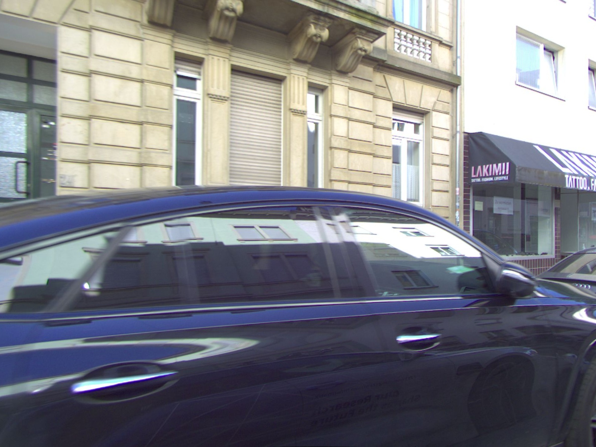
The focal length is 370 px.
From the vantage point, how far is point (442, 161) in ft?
27.0

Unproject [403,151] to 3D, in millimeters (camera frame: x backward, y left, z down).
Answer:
(-7999, -2327, -1535)

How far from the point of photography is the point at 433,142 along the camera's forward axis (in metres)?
8.08

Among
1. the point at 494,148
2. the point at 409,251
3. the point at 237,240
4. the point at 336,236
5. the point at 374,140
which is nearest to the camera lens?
the point at 237,240

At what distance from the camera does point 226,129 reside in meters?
5.88

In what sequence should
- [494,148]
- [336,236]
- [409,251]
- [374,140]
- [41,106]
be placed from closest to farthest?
[336,236] < [409,251] < [41,106] < [374,140] < [494,148]

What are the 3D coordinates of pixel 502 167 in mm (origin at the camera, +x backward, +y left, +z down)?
(-7794, -4471, -1178)

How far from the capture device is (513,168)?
758 cm

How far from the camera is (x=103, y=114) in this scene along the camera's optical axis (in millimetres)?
5141

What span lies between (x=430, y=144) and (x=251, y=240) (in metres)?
7.53

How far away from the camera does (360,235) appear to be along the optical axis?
5.39ft

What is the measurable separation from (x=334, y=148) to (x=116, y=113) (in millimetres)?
3529

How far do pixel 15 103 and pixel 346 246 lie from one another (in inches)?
256

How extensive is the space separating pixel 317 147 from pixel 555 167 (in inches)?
231

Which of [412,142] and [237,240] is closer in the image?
[237,240]

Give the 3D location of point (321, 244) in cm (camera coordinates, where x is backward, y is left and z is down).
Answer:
(-145, -9, 8)

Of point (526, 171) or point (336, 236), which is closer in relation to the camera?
point (336, 236)

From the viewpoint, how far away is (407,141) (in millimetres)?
8737

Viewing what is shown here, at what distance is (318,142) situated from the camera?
22.8 feet

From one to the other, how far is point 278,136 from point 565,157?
25.9 feet

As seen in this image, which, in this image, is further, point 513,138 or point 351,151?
point 513,138

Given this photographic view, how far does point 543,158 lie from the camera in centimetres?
850

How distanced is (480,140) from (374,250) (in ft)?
25.9
